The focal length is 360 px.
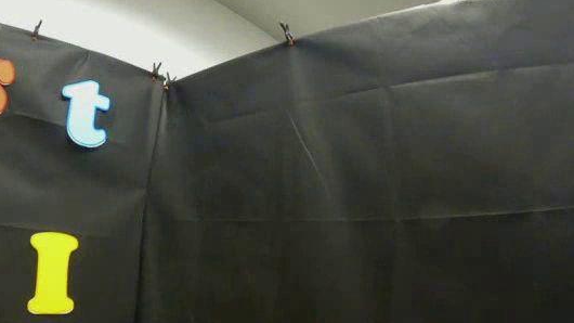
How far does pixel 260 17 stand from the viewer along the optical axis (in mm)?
2201

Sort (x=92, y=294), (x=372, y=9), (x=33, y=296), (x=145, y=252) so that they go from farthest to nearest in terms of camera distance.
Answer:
(x=372, y=9)
(x=145, y=252)
(x=92, y=294)
(x=33, y=296)

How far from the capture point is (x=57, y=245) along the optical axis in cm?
79.8

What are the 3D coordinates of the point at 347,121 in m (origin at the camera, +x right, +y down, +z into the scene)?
(0.159, -0.115, 0.888)

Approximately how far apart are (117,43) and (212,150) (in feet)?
2.264

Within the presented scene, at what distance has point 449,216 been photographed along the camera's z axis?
0.715 metres

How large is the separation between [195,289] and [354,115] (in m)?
0.722

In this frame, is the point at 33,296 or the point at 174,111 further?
the point at 174,111

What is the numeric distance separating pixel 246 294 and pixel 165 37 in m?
1.302

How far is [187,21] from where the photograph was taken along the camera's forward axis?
63.84 inches

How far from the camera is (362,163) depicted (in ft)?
2.766

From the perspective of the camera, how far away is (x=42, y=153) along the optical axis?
2.640 ft

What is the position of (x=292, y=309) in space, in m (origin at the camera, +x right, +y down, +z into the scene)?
(0.034, 0.417, 0.807)

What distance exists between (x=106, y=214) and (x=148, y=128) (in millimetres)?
380

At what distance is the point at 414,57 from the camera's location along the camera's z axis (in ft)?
2.766

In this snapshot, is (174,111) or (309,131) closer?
(309,131)

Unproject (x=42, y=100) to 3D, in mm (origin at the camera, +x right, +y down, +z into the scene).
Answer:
(-701, -225, 824)

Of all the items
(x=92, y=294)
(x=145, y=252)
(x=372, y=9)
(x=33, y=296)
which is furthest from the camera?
(x=372, y=9)

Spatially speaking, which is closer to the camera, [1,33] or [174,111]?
[1,33]

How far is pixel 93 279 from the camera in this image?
0.874 meters

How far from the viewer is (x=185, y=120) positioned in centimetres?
115.2

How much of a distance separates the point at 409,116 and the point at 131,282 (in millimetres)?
996

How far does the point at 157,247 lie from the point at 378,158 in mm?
763
